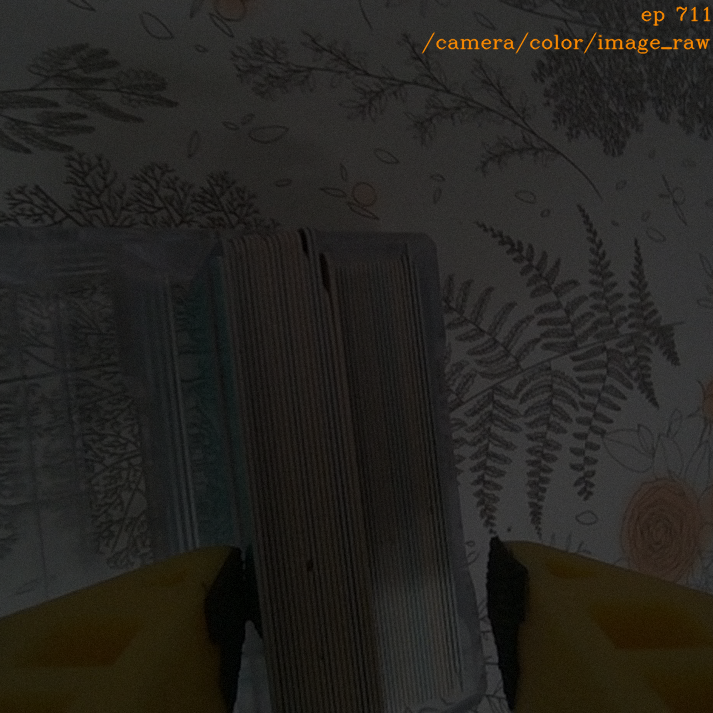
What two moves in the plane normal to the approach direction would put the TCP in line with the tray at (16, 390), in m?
left by 0.081 metres, up by 0.003 metres
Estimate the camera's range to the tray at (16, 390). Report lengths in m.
around 0.139 metres
